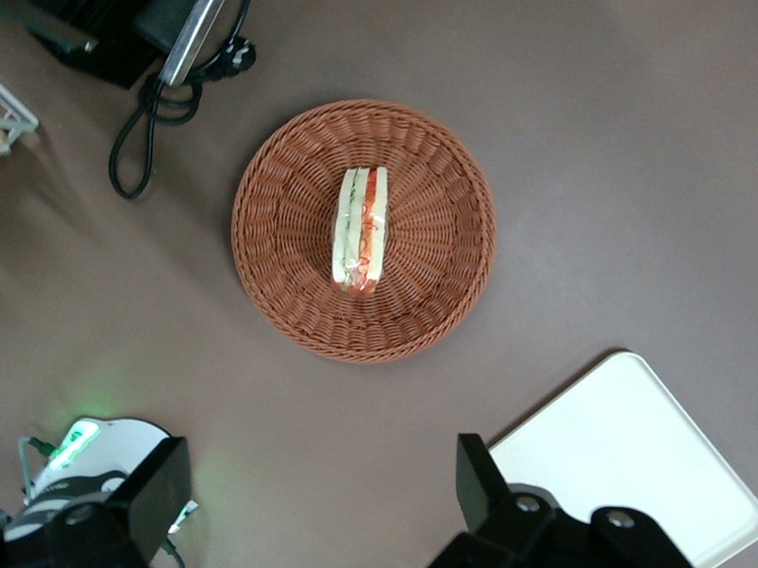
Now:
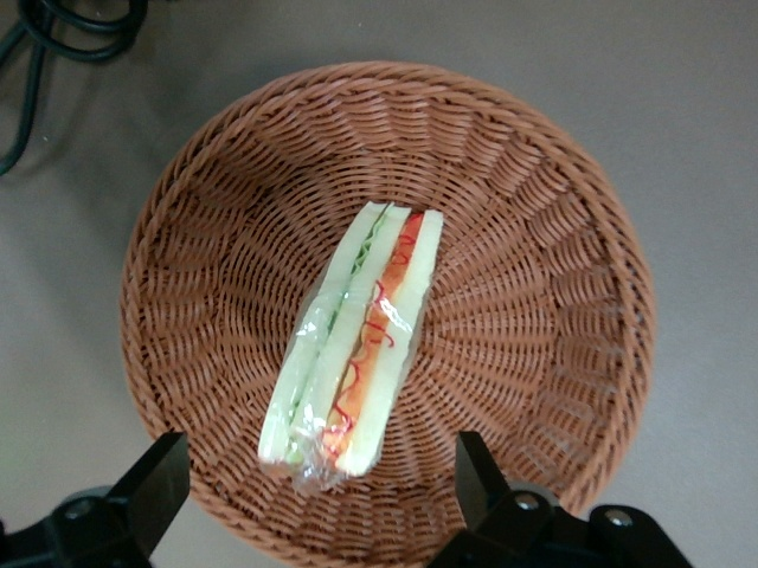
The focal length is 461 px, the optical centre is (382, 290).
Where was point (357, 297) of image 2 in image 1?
[356, 212]
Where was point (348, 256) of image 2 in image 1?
[346, 196]
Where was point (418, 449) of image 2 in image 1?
[399, 292]
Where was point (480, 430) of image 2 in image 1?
[428, 275]
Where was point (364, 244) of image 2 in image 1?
[352, 189]
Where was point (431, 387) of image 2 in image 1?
[399, 257]
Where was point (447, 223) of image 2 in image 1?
[388, 171]
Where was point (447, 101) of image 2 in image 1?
[376, 114]
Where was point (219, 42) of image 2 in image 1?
[246, 99]
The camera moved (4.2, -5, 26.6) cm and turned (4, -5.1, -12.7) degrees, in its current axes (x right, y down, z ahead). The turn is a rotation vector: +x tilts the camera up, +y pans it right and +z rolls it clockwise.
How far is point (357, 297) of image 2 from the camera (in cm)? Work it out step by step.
In image 1: (356, 212)
Lens distortion: small
Without the rotation = (356, 212) rotated by (-4, 5.1, 12.7) degrees = (411, 245)
Disparity in x = 411 - 357 = 54 px
Pixels from centre = 411 - 382 = 29 px
Depth = (focal length · move right - pixels from centre · move ahead) / disparity = (461 · 4.2 - 29 · 26.6) / 54 = (1936.2 - 771.4) / 54 = 1164.8 / 54 = 21.6 cm
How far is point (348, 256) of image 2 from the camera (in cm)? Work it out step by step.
In image 1: (346, 196)
Lens distortion: small
Without the rotation = (346, 196) rotated by (-4, 5.1, 12.7) degrees = (405, 228)
Disparity in x = 405 - 348 = 57 px
Pixels from centre = 405 - 382 = 23 px
Depth = (focal length · move right - pixels from centre · move ahead) / disparity = (461 · 4.2 - 23 · 26.6) / 57 = (1936.2 - 611.8) / 57 = 1324.4 / 57 = 23.2 cm
